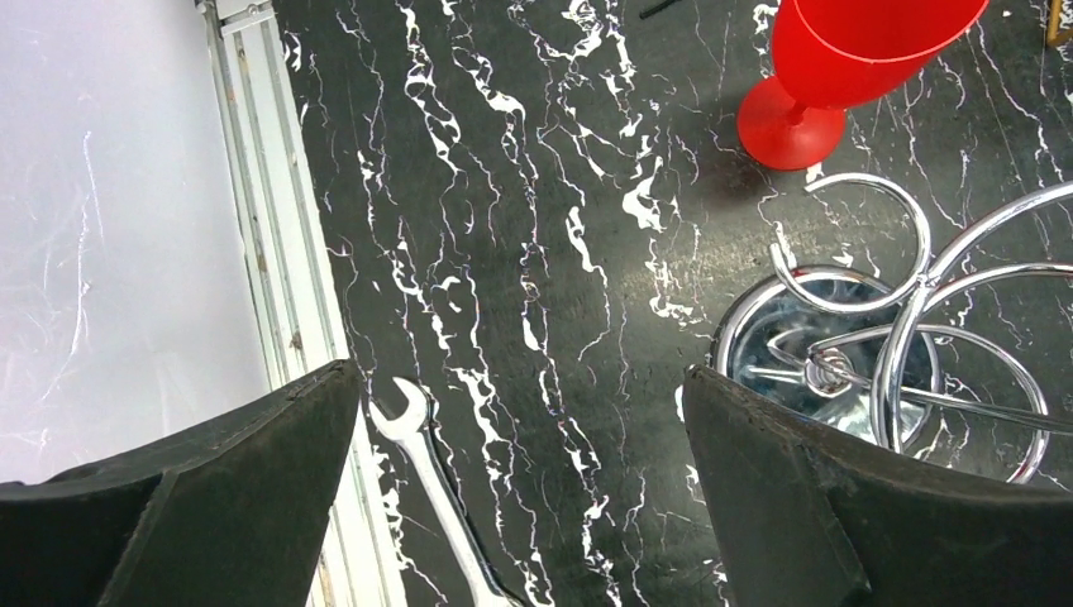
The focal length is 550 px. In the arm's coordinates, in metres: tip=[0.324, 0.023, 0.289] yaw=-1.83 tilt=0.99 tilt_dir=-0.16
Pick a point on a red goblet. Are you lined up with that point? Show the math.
Red goblet: at (877, 34)
Going straight down, the gripper lands at: (577, 370)
Offset right in the image: about 0.175 m
Offset up in the image: about 0.184 m
Image right, in the arm's axes = (cos(yaw), sin(yaw)) = (cos(-1.83), sin(-1.83)) = (-0.256, -0.967)
Image up, in the arm's axes = (-sin(yaw), cos(yaw)) = (0.967, -0.256)
Move = offset right * image right + offset up * image up = 0.175 * (-0.256, -0.967) + 0.184 * (0.967, -0.256) = (0.133, -0.216) m
Target = tip + move = (0.324, 0.023) + (0.133, -0.216) = (0.457, -0.193) m
Distance to move = sqrt(0.133^2 + (-0.216)^2) = 0.254 m
Lined up (within 0.02 m)? 0.254 >= 0.02, so no
